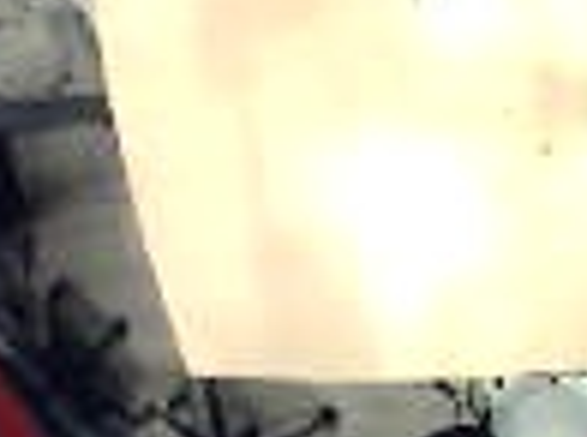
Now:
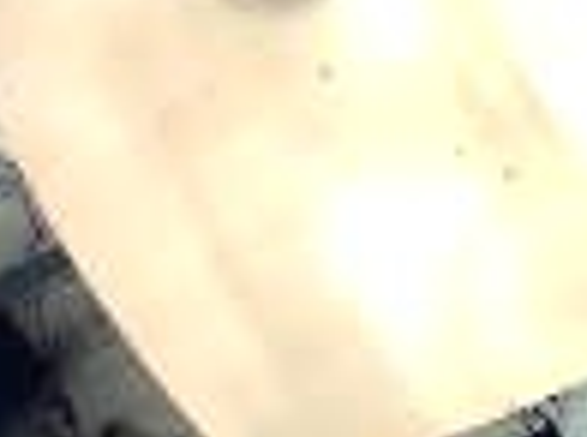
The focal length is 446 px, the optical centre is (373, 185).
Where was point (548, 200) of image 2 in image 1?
[571, 188]
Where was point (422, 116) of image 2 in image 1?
[487, 68]
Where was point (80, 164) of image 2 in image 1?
[152, 5]
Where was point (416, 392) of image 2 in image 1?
[380, 329]
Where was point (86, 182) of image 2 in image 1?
[151, 23]
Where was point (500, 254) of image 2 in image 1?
[509, 222]
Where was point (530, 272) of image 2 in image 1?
[529, 249]
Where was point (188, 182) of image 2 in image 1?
[248, 54]
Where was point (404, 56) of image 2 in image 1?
[492, 9]
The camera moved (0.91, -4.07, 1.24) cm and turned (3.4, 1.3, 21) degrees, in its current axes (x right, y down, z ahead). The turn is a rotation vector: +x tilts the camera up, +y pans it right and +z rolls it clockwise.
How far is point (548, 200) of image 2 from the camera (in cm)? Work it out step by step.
Same point in image 1: (571, 188)
Lens distortion: too large to triangulate
Estimated depth ≈ 30.4 cm
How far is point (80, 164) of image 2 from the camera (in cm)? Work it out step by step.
Same point in image 1: (152, 5)
Lens distortion: too large to triangulate
Estimated depth ≈ 36.7 cm
